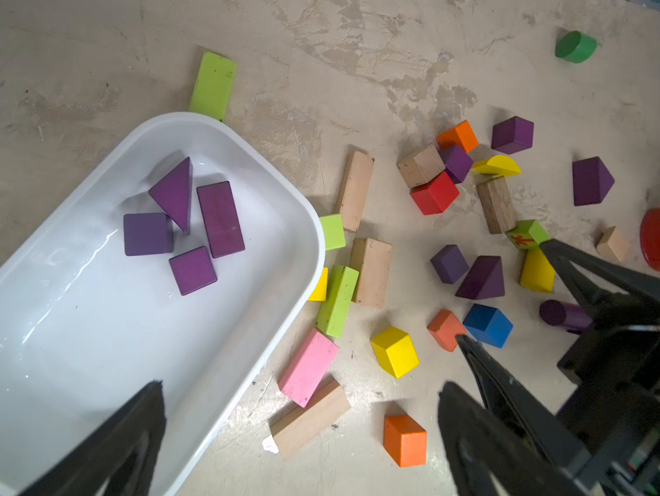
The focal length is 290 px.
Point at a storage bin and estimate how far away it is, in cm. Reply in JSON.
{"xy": [62, 338], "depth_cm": 22.2}
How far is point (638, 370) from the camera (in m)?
0.185
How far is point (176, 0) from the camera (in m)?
0.257
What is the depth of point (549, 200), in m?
0.369
